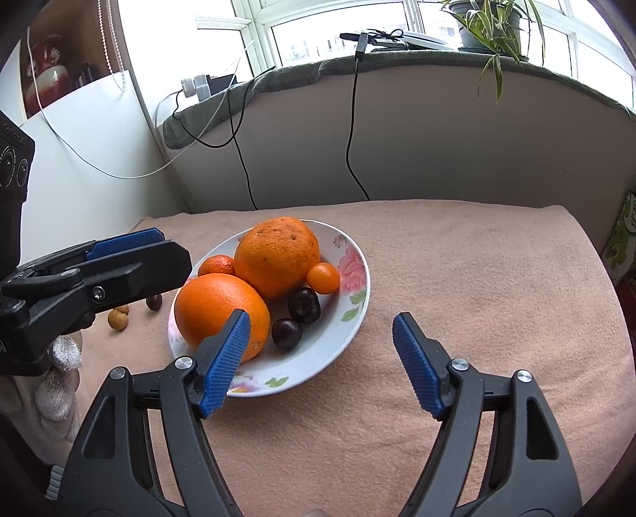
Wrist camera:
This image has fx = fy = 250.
what's the gap in depth from pixel x=319, y=363 to the small orange kumquat @ x=323, y=277
Answer in cm.
4.3 centimeters

Depth order question: does the mandarin @ x=217, y=265 come after the dark cherry @ x=154, y=302 going away from the camera?
No

Which is farther away in this picture, pixel x=331, y=417 or pixel x=142, y=122?
Pixel x=142, y=122

depth from camera for pixel x=367, y=220
Answer in cm.
27.4 centimeters

Depth to the flowered white plate @ x=350, y=318, please. Answer in cm.
15.6 centimeters

